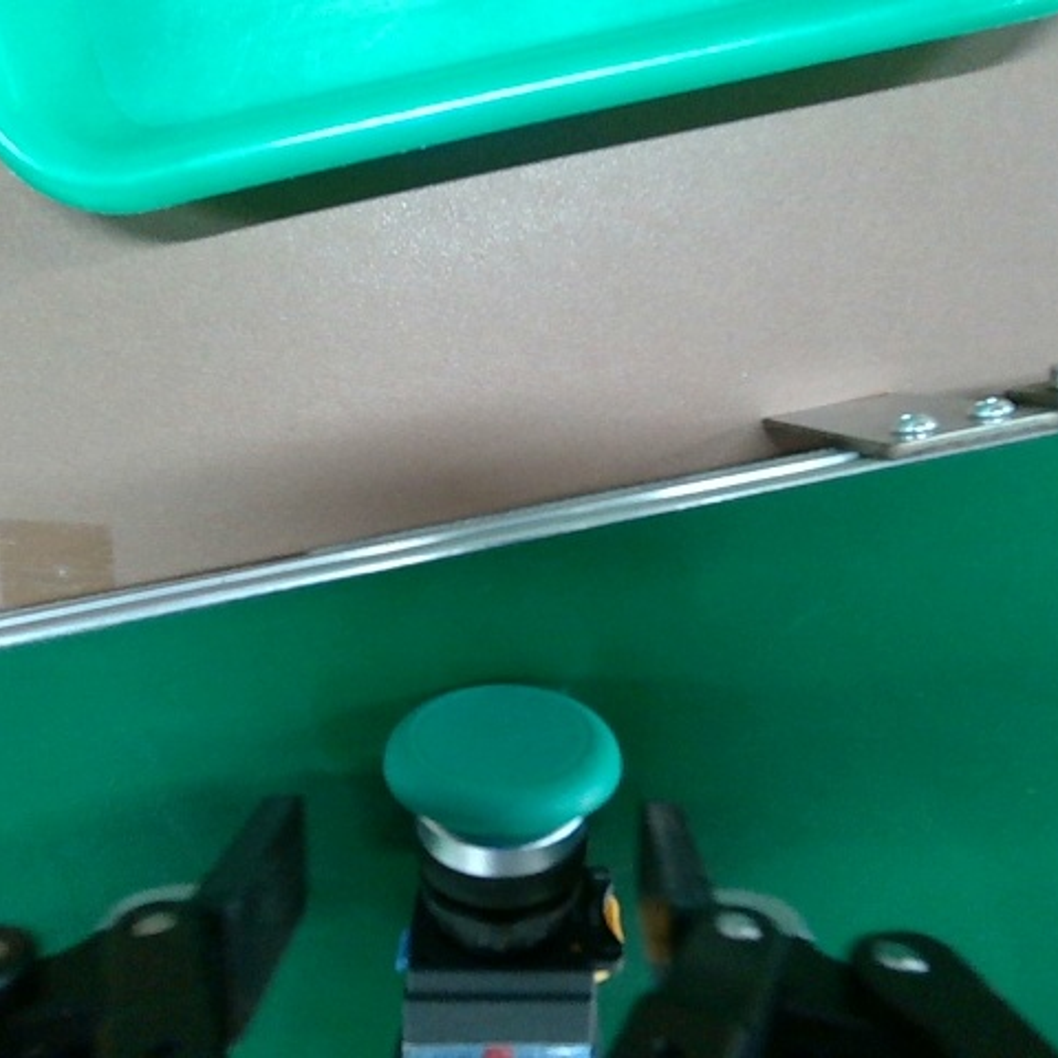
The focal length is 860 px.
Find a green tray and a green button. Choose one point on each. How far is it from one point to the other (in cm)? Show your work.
Green tray: at (122, 104), depth ≈ 19.5 cm
Green button: at (505, 761), depth ≈ 13.4 cm
Gap in the image plane ≈ 16.2 cm
Depth gap = 19.5 − 13.4 = 6.1 cm
Total distance = √(gap in the image plane² + depth gap²) = √(16.2² + 6.1²) = 17.3 cm
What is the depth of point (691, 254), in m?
0.21
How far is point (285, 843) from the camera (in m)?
0.15
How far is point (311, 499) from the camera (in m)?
0.22
